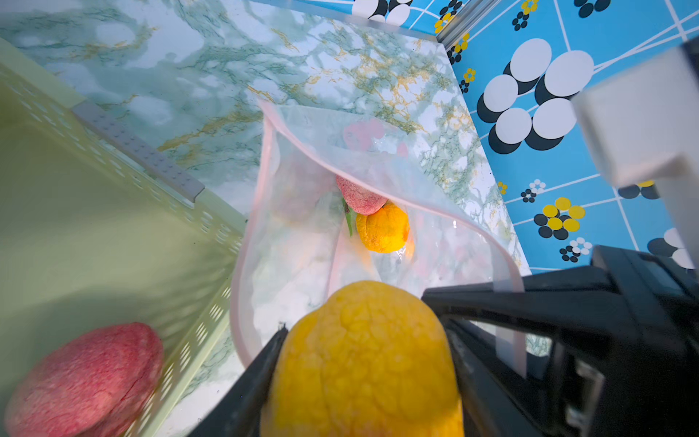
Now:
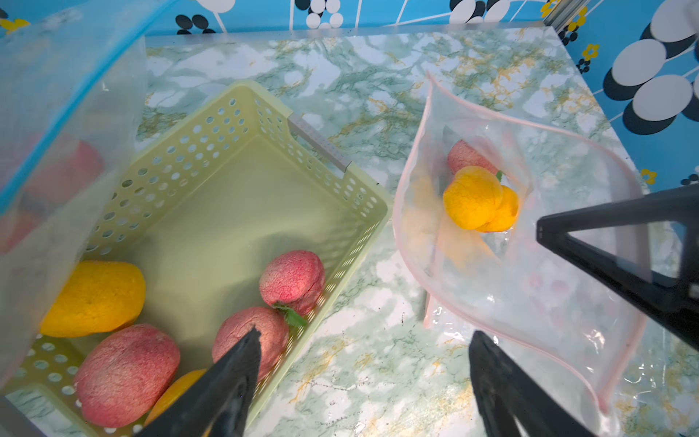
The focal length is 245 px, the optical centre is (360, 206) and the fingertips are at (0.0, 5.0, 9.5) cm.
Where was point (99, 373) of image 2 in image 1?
out of view
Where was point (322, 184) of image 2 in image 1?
[164, 208]
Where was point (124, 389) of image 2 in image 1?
out of view
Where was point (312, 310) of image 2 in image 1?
[136, 420]
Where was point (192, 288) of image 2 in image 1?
out of view
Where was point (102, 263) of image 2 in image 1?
out of view
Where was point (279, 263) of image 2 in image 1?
[53, 371]
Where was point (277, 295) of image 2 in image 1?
[44, 435]
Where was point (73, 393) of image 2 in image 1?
out of view
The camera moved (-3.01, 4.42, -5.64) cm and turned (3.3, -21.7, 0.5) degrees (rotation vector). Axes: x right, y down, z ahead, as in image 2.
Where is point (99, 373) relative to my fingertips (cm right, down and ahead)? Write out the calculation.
Same point in image 1: out of view, so can't triangulate
Estimated depth ≈ 19.6 cm
Right of the camera ≈ -20.9 cm
Down from the camera ≈ 12.6 cm
From the fingertips = (right, down, depth) - fingertips = (-20.9, 12.6, 19.6) - (0.0, 5.0, 9.5) = (-20.9, 7.6, 10.1) cm
Between the fingers? no
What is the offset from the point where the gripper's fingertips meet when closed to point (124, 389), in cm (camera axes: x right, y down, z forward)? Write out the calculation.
Same point in image 1: out of view, so can't triangulate
Estimated depth ≈ 19.6 cm
Right of the camera ≈ -18.9 cm
Down from the camera ≈ 13.8 cm
From the fingertips = (right, down, depth) - fingertips = (-18.9, 13.8, 19.6) - (0.0, 5.0, 9.5) = (-18.9, 8.8, 10.1) cm
Between the fingers? no
